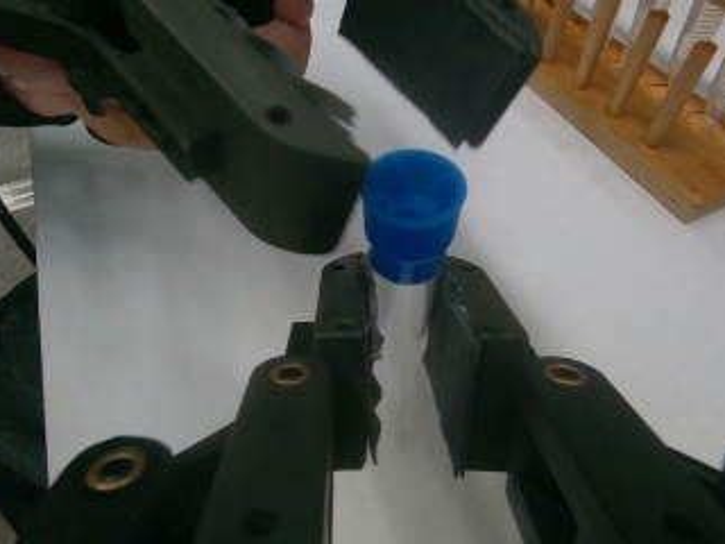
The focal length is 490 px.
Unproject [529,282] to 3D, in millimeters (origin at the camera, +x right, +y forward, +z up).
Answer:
(80, 238, -5)

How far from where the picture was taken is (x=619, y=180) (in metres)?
0.277

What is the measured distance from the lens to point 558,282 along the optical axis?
0.238 meters

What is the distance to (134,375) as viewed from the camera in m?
0.214

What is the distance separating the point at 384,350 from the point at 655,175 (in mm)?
233

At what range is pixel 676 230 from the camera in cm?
25.6

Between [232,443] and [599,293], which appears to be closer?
[232,443]

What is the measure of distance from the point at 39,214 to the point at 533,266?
270mm

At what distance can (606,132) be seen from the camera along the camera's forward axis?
282 millimetres

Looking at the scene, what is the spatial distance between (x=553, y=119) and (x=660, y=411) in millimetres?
186

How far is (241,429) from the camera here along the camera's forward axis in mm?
61

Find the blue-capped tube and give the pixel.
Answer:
(413, 214)

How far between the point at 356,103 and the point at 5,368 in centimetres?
26.2

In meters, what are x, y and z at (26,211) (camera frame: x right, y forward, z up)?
(-0.822, 1.171, 0.147)

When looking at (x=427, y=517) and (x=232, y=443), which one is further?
(x=427, y=517)

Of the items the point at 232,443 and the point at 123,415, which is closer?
the point at 232,443

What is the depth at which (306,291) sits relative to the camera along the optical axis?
0.781 feet

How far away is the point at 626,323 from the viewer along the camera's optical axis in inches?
8.84
